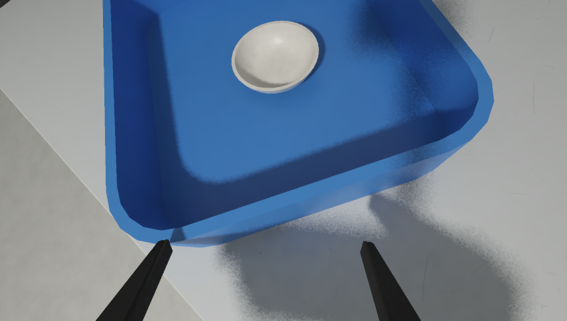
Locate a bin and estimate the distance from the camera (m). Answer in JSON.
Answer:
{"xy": [284, 141], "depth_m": 0.219}

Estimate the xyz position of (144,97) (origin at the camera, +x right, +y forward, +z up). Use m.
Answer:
(-0.135, 0.244, 0.061)

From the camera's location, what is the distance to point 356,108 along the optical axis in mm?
220

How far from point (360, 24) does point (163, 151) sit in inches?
9.00

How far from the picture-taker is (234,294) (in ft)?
0.604

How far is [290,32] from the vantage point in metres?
0.240

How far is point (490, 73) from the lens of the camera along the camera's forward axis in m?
0.215

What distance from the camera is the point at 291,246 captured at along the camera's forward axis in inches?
7.48

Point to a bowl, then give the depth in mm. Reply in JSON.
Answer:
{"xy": [275, 57], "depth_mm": 249}

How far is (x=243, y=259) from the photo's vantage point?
0.630 ft

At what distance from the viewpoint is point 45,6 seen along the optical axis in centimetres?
35.4

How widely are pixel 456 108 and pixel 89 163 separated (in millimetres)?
322

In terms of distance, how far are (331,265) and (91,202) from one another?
1.100 m

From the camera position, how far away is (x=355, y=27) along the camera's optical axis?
25.2 cm

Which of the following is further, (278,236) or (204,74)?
(204,74)

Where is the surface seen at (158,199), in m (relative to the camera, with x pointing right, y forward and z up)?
(-0.104, 0.209, -0.033)

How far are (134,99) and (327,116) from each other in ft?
0.568

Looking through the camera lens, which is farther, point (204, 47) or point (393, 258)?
point (204, 47)

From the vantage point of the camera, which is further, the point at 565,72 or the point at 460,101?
the point at 565,72
